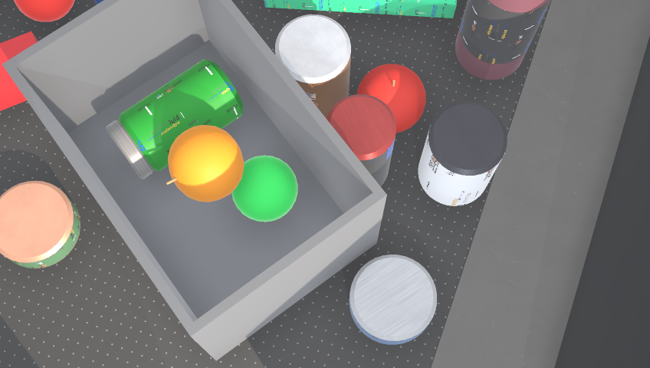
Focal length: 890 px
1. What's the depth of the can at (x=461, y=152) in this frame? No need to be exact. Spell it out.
eighty-two centimetres
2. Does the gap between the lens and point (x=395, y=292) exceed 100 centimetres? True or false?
false
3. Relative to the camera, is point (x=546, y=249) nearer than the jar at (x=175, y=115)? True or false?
false
